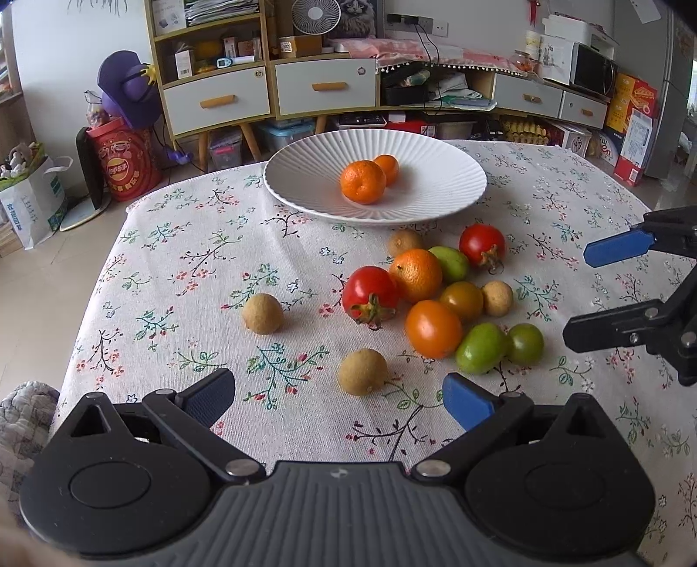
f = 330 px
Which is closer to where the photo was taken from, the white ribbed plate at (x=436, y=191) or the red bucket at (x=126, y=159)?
the white ribbed plate
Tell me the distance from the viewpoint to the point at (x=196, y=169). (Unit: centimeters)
111.6 cm
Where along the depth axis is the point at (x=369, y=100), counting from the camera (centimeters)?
102.9 cm
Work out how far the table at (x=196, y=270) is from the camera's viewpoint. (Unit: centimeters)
25.2 cm
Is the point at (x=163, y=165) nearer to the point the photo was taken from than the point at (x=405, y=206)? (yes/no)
no
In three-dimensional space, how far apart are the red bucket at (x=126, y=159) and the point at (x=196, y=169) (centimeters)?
29.4 cm
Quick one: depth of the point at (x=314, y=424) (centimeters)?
16.4 cm
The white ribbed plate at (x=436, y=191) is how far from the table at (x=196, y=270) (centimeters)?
22.8 cm
